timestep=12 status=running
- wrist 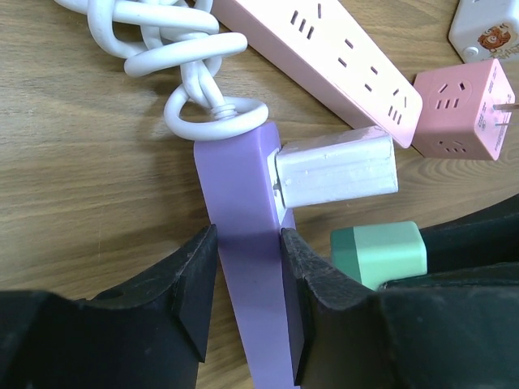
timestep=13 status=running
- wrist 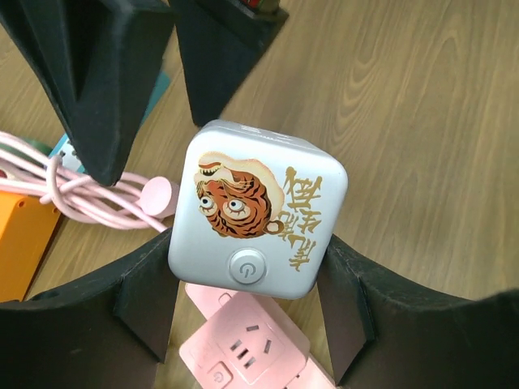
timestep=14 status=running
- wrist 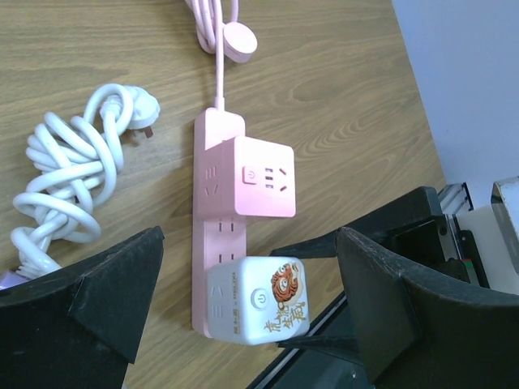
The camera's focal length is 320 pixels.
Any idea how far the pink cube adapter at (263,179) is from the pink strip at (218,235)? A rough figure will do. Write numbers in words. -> Seven centimetres
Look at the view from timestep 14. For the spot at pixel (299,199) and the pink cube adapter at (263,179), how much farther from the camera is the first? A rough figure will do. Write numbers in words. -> Fifteen centimetres
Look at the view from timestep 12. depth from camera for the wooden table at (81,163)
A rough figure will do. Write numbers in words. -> Fifteen centimetres
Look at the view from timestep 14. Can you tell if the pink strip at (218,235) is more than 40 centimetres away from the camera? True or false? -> False
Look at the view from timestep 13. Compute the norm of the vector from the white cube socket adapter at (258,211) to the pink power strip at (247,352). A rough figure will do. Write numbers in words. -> Twelve centimetres
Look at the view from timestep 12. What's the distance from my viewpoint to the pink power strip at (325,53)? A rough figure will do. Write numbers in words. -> Eighteen centimetres
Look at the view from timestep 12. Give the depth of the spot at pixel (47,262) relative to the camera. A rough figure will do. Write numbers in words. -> Fourteen centimetres
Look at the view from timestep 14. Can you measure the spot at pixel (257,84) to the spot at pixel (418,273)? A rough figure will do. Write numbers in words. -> Thirty-two centimetres
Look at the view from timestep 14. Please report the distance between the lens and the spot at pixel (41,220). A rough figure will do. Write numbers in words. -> Twenty centimetres
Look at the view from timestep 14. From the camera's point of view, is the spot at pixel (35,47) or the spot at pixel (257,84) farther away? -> The spot at pixel (257,84)
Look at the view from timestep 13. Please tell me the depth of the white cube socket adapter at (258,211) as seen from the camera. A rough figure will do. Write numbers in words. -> Eleven centimetres
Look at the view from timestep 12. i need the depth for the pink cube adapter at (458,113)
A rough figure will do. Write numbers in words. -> Twenty-four centimetres
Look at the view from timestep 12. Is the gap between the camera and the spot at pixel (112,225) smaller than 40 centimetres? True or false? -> True
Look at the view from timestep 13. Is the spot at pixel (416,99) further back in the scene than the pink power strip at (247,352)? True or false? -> True
